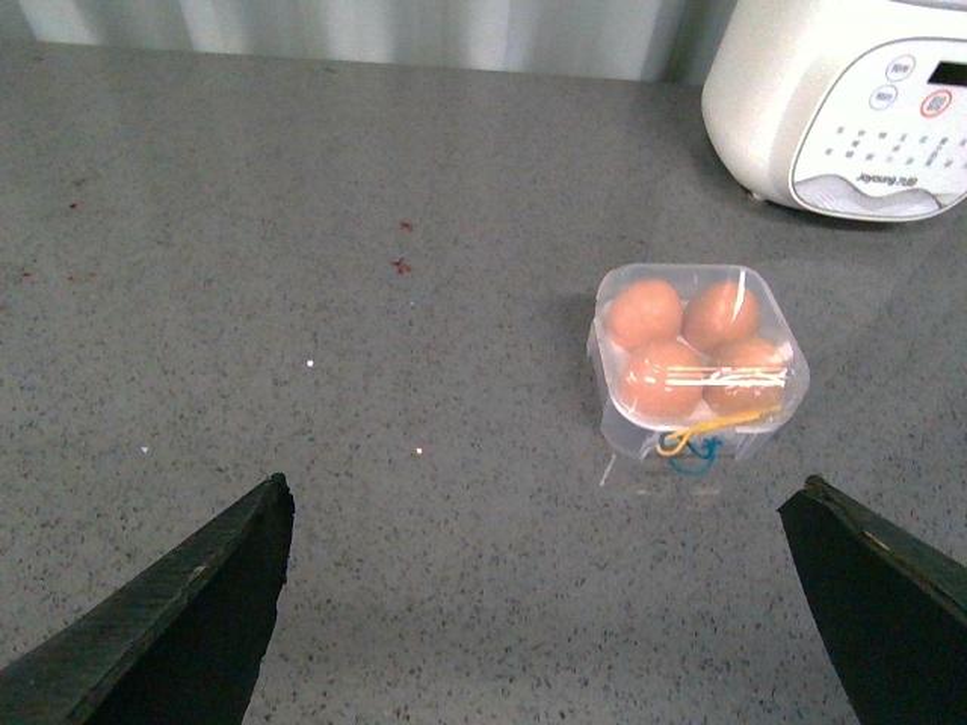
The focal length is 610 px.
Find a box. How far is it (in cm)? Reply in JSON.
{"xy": [733, 381], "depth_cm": 30.1}
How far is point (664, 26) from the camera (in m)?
0.630
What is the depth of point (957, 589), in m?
0.071
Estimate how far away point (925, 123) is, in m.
0.418
